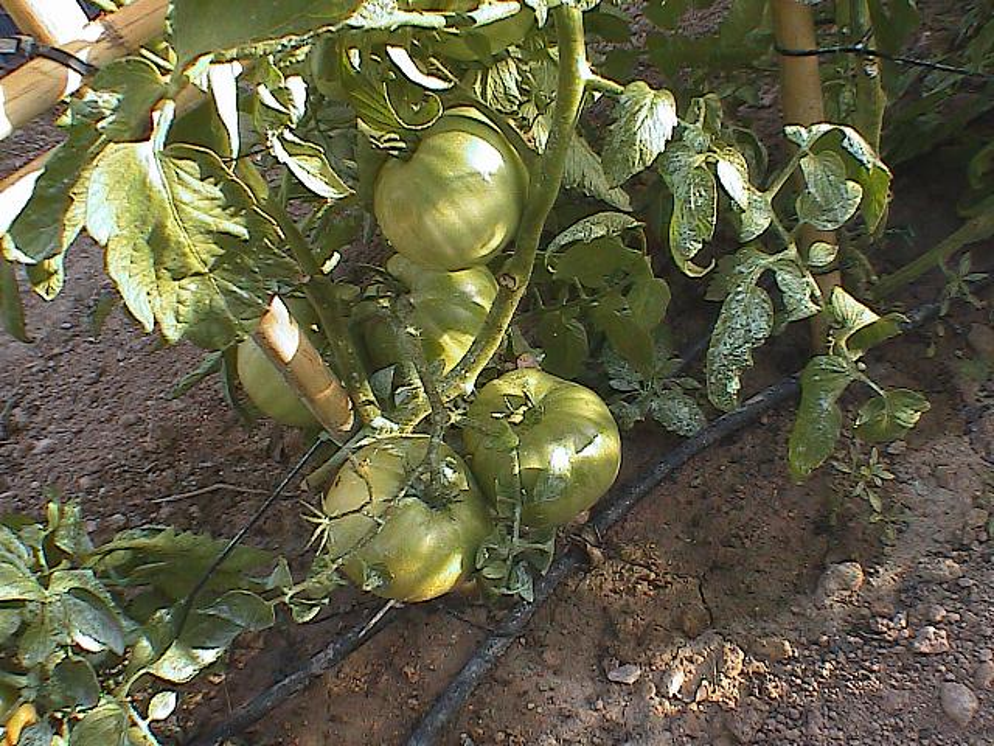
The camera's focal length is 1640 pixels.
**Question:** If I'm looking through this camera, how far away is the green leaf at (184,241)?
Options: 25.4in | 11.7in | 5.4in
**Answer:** 25.4in

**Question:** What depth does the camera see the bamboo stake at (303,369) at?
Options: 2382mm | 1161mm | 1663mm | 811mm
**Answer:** 811mm

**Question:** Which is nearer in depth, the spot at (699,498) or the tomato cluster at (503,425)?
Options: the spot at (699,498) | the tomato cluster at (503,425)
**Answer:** the tomato cluster at (503,425)

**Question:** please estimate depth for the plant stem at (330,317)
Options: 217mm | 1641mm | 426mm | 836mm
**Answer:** 836mm

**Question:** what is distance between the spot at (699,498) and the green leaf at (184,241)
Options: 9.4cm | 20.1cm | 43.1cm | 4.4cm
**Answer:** 43.1cm

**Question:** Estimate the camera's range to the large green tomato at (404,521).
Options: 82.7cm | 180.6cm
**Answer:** 82.7cm

